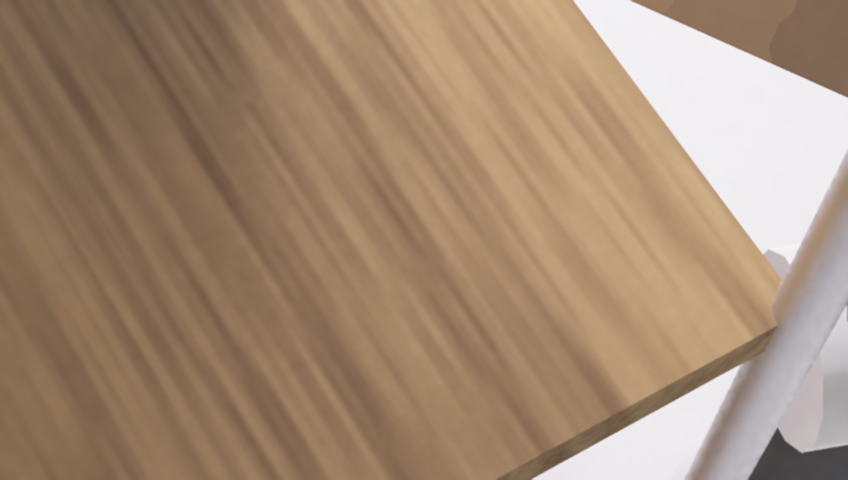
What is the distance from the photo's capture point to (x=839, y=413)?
593 mm

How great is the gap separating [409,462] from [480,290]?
49 millimetres

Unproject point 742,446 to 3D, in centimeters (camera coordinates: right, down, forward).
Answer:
(8.6, 5.6, 56.7)

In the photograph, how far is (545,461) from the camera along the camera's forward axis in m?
0.49

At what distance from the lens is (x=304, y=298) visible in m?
0.50

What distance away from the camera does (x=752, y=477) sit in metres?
0.70

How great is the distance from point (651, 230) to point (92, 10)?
0.15 metres

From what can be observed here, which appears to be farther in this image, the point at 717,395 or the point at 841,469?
the point at 717,395

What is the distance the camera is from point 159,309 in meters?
0.50

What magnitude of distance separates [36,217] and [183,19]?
0.07 m

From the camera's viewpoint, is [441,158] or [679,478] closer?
[441,158]

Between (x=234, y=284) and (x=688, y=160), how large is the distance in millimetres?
120

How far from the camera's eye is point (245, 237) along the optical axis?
0.51 m

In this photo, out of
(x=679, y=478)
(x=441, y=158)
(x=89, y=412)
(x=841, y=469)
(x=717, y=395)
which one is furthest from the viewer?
(x=717, y=395)

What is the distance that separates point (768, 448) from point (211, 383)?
0.25 metres

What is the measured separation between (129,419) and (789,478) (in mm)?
269

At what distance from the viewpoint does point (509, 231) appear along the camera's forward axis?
51.6 cm

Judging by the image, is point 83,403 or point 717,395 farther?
point 717,395

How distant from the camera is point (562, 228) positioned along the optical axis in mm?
518

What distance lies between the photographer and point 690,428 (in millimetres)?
819

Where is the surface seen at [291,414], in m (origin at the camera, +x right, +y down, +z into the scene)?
(-0.031, 0.041, 0.488)

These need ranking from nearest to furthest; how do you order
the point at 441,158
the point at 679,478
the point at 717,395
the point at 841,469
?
1. the point at 441,158
2. the point at 841,469
3. the point at 679,478
4. the point at 717,395

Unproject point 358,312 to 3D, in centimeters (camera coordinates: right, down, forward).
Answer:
(-1.6, 1.7, 50.2)
